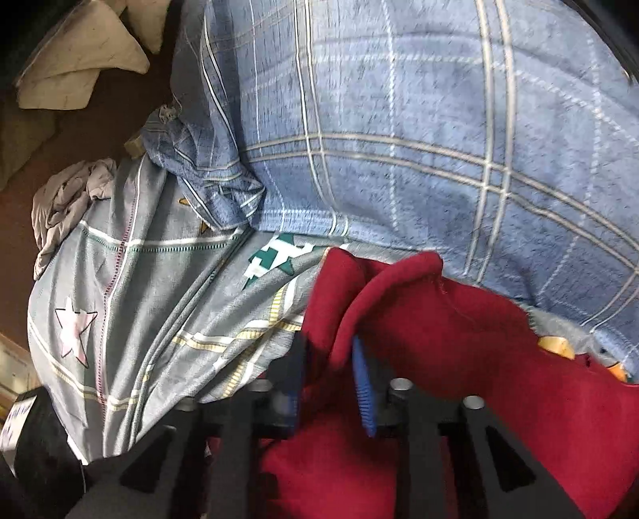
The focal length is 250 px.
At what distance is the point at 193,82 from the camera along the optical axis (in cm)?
21.8

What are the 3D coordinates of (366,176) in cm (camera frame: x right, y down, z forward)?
(3.8, -6.7, 18.8)

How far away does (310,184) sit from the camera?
228 millimetres

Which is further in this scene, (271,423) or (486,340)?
(486,340)

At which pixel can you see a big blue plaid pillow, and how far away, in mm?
(400,140), 155 mm

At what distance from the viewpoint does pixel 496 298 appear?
0.473 feet

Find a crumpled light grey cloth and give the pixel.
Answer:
(67,200)

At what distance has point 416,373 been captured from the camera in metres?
0.130

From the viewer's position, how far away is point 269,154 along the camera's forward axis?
22.5cm

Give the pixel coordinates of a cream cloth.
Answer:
[79, 68]

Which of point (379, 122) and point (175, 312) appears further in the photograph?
point (175, 312)

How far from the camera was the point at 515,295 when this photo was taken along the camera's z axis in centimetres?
15.9

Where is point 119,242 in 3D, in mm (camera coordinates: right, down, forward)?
(-247, -24, 228)

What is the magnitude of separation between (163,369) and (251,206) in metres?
0.205

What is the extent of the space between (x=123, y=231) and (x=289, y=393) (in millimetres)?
298

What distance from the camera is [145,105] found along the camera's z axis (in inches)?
10.84

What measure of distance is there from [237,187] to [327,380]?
216 millimetres

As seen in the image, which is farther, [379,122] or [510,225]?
[379,122]

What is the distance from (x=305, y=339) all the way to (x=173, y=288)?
8.22 inches

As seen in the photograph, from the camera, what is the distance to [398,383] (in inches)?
2.93
